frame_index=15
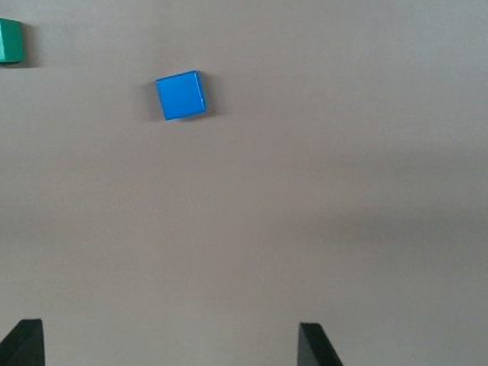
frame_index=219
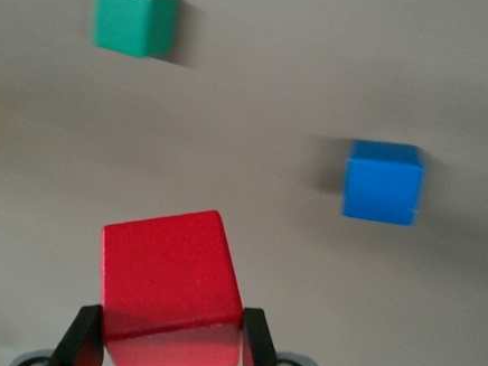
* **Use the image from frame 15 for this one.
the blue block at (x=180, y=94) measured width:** 5.3 cm
